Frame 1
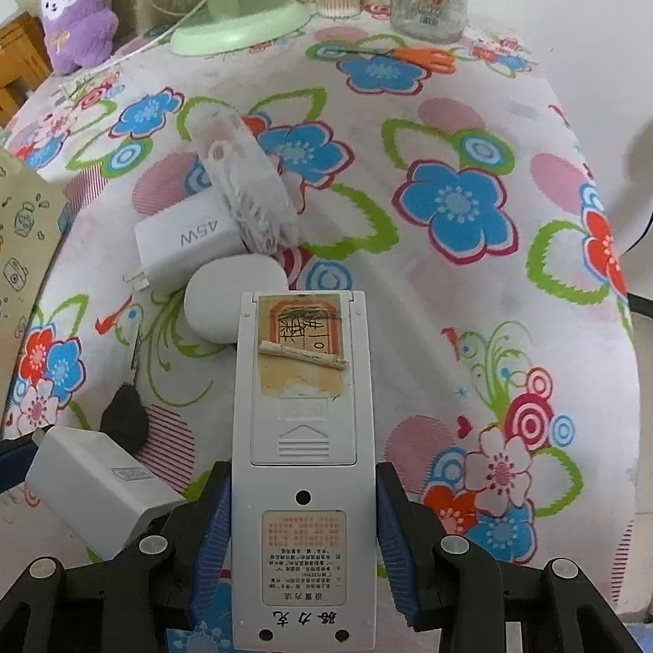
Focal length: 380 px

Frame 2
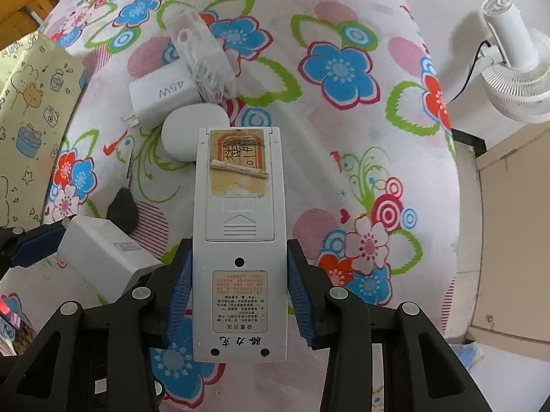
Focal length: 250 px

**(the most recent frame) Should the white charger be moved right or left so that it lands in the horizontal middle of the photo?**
Right.

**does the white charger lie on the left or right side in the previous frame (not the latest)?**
Left.

